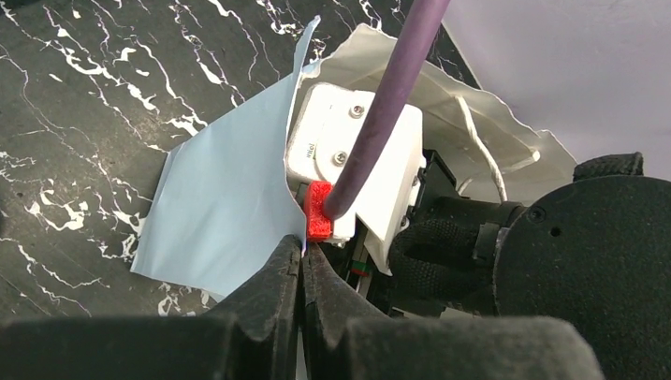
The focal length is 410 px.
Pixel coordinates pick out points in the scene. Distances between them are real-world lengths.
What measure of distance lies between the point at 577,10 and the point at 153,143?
1.761ft

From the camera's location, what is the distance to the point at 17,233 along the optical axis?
29.1cm

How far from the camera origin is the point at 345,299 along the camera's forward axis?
87 millimetres

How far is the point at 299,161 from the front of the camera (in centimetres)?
14.8

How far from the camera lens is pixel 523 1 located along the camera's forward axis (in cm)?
56.2

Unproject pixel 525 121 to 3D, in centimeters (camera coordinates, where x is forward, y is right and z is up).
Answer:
(69.3, 31.4, 11.4)

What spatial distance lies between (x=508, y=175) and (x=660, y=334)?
0.618 feet

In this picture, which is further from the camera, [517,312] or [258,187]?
[258,187]

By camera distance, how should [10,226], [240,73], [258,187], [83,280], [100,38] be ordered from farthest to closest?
[240,73], [100,38], [83,280], [10,226], [258,187]

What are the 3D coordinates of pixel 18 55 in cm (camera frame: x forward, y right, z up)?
(30.2, -25.1, 10.7)

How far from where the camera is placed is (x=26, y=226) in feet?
0.967

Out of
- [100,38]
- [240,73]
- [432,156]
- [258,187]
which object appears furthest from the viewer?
[240,73]

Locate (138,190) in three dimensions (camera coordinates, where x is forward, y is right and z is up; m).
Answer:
(0.344, -0.174, 0.000)

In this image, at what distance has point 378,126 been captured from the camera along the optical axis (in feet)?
0.340

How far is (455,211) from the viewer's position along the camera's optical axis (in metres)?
0.202

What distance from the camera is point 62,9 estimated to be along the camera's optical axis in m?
0.323

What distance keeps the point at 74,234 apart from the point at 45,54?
149 mm

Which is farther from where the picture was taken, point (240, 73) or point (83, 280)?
point (240, 73)

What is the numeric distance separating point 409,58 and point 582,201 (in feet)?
0.190

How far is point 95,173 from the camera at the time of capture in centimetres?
32.6

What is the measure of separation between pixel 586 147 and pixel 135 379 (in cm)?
76.3

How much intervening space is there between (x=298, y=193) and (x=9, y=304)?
280 mm

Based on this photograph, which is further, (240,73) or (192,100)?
(240,73)
